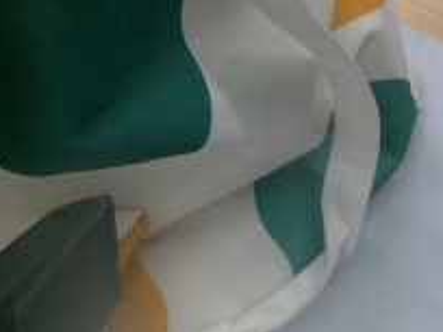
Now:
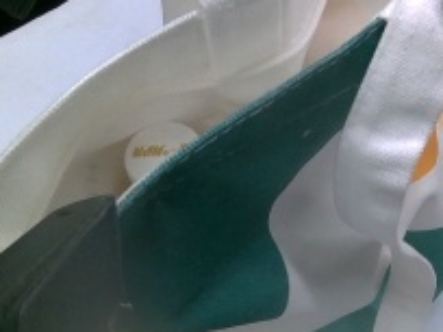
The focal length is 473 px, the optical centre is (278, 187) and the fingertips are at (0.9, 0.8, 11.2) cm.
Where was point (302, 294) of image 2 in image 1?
[229, 116]
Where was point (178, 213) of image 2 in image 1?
out of view
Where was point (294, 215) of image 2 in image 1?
[210, 26]
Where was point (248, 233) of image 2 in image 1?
[158, 39]
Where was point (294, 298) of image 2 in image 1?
[218, 119]
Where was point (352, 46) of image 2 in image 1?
out of view
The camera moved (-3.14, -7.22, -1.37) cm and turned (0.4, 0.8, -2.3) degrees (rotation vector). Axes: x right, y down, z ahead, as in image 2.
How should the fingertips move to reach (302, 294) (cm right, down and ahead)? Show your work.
Same point in image 1: (229, 116)
Lens distortion: small
With the camera's turn undone = (229, 116) rotated by (-0.4, -0.8, 2.3) degrees = (225, 117)
Parallax in y = 117 - 294 = -177 px
Pixels from centre = 117 - 187 = -70 px
Depth = (focal length * move down - pixels from centre * move ahead) / parallax = (473 * (-7.22) - (-70) * (-1.37)) / (-177) = (-3415.06 - 95.9) / (-177) = -3510.96 / (-177) = 19.8 cm
Right of the camera = (x - centre x) * depth / focal length = (302 - 278) * 19.8 / 473 = 1.0 cm
Down from the camera = (y - centre y) * depth / focal length = (294 - 187) * 19.8 / 473 = 4.5 cm
From the fingertips = (right, down, depth) - fingertips = (1.0, 4.5, 19.8) - (0.9, 0.8, 11.2) = (0.1, 3.7, 8.6) cm
Between the fingers? no
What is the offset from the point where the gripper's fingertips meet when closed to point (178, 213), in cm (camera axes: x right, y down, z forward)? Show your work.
Same point in image 1: out of view, so can't triangulate
Estimated depth ~ 14.0 cm
Right of the camera = (x - centre x) * depth / focal length = (178 - 278) * 14.0 / 473 = -3.0 cm
Down from the camera = (y - centre y) * depth / focal length = (213 - 187) * 14.0 / 473 = 0.8 cm
From the fingertips = (right, down, depth) - fingertips = (-3.0, 0.8, 14.0) - (0.9, 0.8, 11.2) = (-3.9, 0.0, 2.8) cm
Between the fingers? no
